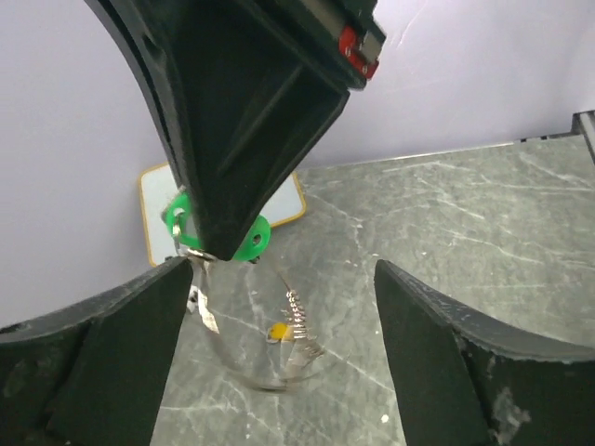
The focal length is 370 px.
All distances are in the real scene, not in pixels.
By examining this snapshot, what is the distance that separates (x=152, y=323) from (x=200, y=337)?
0.434 meters

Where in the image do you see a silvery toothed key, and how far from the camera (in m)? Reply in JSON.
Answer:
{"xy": [298, 314], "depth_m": 0.484}

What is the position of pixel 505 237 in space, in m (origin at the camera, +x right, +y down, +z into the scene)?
(0.264, 0.015, 0.458)

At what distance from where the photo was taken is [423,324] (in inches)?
4.00

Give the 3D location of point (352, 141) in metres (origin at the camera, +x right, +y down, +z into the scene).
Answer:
(0.120, -0.179, 0.776)

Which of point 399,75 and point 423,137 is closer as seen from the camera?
point 399,75

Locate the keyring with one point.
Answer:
(244, 376)

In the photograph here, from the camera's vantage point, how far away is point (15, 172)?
1.736 ft

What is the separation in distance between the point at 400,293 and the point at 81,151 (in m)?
0.652

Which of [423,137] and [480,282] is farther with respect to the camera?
[423,137]

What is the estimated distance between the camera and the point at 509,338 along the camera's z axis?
0.076 m

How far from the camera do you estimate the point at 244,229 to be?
5.75 inches

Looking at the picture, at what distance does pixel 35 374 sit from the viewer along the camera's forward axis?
66 mm

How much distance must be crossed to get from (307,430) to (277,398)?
0.173 ft

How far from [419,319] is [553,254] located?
405mm

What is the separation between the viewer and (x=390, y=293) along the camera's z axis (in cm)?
13.2

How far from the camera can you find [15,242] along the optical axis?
528 millimetres

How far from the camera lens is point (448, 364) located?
8.6 cm
